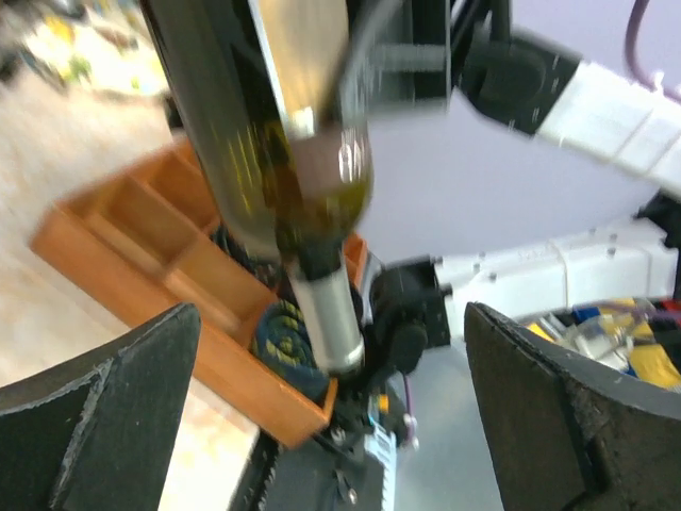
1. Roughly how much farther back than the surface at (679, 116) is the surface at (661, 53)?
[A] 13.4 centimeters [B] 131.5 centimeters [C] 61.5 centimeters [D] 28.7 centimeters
D
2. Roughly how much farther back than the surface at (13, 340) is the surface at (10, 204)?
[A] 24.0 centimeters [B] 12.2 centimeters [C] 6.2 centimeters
C
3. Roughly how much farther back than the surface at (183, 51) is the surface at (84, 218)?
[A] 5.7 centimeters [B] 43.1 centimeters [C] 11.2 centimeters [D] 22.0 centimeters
D
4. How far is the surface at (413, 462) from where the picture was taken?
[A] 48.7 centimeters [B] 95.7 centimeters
A
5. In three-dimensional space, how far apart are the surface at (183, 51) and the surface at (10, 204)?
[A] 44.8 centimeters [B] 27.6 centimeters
B
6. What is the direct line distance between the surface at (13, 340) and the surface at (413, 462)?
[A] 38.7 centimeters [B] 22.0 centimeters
A
